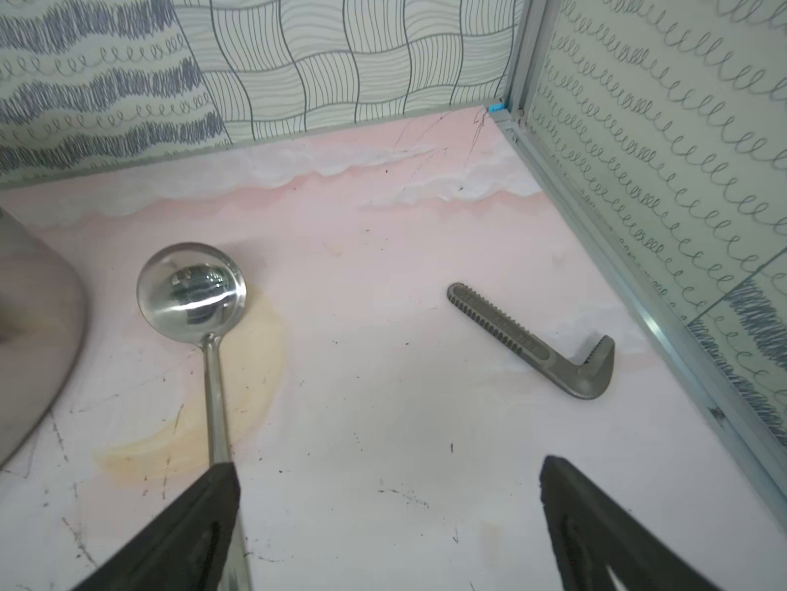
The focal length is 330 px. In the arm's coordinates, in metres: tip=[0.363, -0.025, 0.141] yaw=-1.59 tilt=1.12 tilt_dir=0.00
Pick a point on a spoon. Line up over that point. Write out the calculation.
Spoon: at (191, 281)
Where the gripper would land: (394, 521)
Gap right in the picture ~ -0.155 m
Gap up in the picture ~ 0.139 m
Picture right, in the arm's axes = (cos(yaw), sin(yaw)) = (cos(-1.59), sin(-1.59)) = (-0.019, -1.000)
Picture up, in the arm's axes = (-sin(yaw), cos(yaw)) = (1.000, -0.019)
Move = gap right * picture right + gap up * picture up = -0.155 * (-0.019, -1.000) + 0.139 * (1.000, -0.019) = (0.142, 0.152) m
New position = tip + move = (0.363, -0.025) + (0.142, 0.152) = (0.505, 0.127) m
Distance to move = sqrt(0.142**2 + 0.152**2) = 0.208 m
Lined up before the move (within 0.02 m)? 0.208 >= 0.02, so no
